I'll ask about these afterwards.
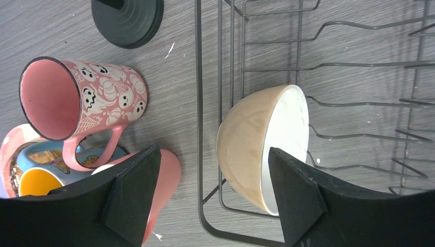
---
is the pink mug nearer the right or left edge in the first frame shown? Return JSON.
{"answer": "left"}

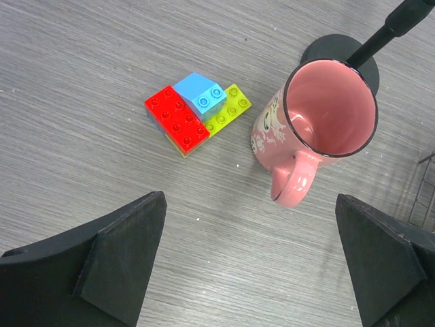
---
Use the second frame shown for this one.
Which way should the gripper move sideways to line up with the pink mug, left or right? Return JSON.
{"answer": "right"}

